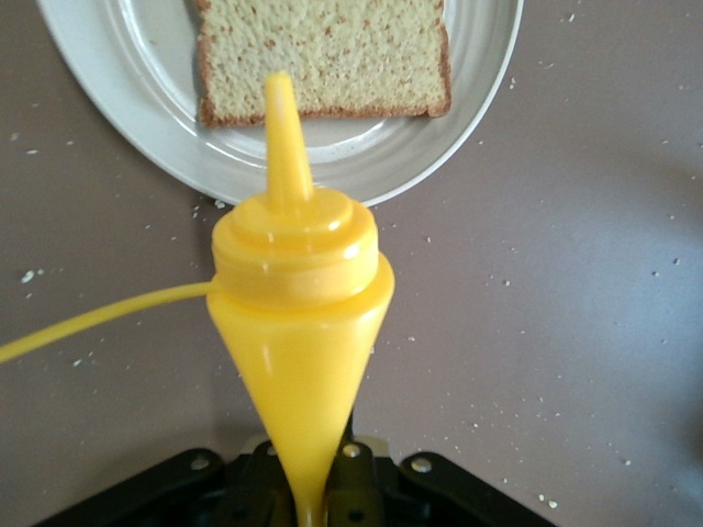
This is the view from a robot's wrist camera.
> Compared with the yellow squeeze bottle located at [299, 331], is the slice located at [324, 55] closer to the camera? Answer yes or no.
No.
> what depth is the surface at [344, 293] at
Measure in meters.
0.094 m.
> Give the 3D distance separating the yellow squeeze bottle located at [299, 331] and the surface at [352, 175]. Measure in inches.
5.4 in.
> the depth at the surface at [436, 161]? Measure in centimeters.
21.2 cm.
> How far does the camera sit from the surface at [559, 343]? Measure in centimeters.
30.8 cm.
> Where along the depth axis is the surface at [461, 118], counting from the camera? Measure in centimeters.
21.1 cm.
